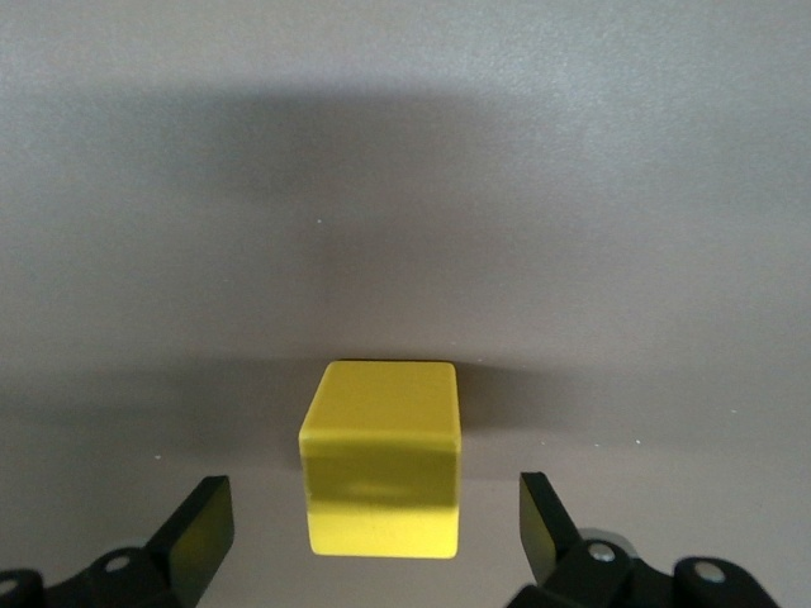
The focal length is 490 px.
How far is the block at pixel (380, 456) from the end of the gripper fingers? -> Roughly 1.7 cm
